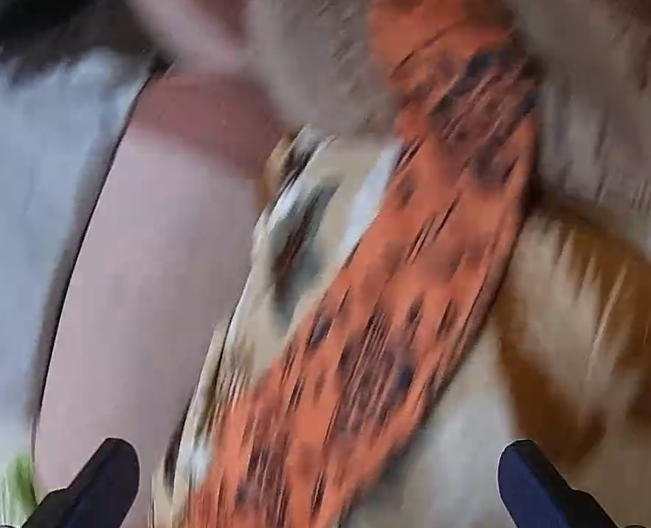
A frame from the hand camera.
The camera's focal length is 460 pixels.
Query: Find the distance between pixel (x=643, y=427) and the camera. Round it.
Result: 13 cm
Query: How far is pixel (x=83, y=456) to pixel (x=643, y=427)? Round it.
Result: 73 cm
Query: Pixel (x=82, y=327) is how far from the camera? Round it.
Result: 59 cm
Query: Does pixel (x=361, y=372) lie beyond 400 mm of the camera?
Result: no
